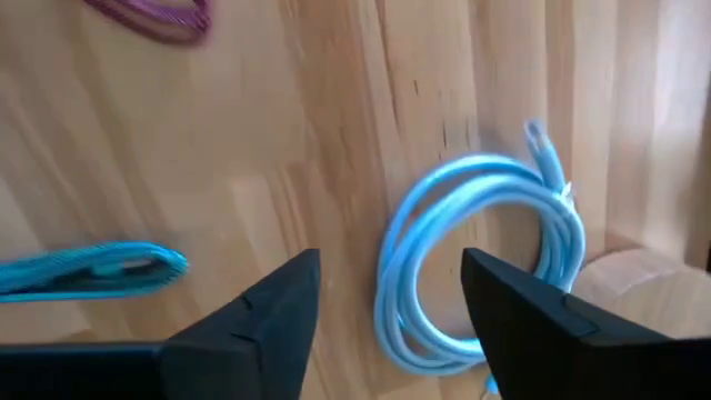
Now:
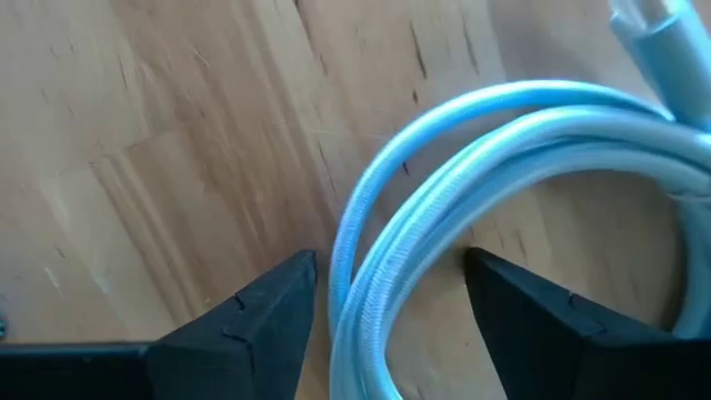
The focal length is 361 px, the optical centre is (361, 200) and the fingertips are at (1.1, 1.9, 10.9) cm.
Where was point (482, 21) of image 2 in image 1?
[474, 120]
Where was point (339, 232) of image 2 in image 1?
[392, 223]
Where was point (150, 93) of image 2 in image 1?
[309, 139]
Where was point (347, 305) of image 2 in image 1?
[392, 261]
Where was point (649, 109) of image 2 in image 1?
[536, 174]
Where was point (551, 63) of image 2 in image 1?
[500, 146]
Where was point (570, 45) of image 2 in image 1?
[508, 139]
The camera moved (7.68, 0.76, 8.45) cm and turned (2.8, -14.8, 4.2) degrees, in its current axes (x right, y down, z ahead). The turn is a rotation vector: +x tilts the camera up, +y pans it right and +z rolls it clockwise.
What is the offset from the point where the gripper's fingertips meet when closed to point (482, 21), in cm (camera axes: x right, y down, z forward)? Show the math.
In image 1: (474, 120)
Lens distortion: small
Without the rotation = (474, 120) rotated by (-2.8, 14.8, -4.2) degrees = (579, 117)
Parallax in x = 579 - 482 = 97 px
Pixels from centre = 579 - 361 = 218 px
Depth = (focal length * move right - pixels from centre * move ahead) / parallax = (361 * 7.68 - 218 * 8.45) / 97 = (2772.48 - 1842.1) / 97 = 930.38 / 97 = 9.6 cm
Right of the camera = (x - centre x) * depth / focal length = (482 - 361) * 9.6 / 361 = 3.2 cm
Down from the camera = (y - centre y) * depth / focal length = (21 - 200) * 9.6 / 361 = -4.8 cm
From the fingertips = (right, down, depth) - fingertips = (3.2, -4.8, 9.6) - (1.1, 1.9, 10.9) = (2.1, -6.7, -1.3) cm
Between the fingers? no
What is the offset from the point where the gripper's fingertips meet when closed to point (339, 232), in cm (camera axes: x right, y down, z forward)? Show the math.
In image 1: (392, 223)
Lens distortion: small
Without the rotation = (392, 223) rotated by (-2.8, 14.8, -4.2) degrees = (493, 237)
Parallax in x = 493 - 339 = 154 px
Pixels from centre = 493 - 361 = 132 px
Depth = (focal length * move right - pixels from centre * move ahead) / parallax = (361 * 7.68 - 132 * 8.45) / 154 = (2772.48 - 1115.4) / 154 = 1657.08 / 154 = 10.8 cm
Right of the camera = (x - centre x) * depth / focal length = (339 - 361) * 10.8 / 361 = -0.7 cm
Down from the camera = (y - centre y) * depth / focal length = (232 - 200) * 10.8 / 361 = 1.0 cm
From the fingertips = (right, down, depth) - fingertips = (-0.7, 1.0, 10.8) - (1.1, 1.9, 10.9) = (-1.8, -0.9, -0.1) cm
Between the fingers? yes
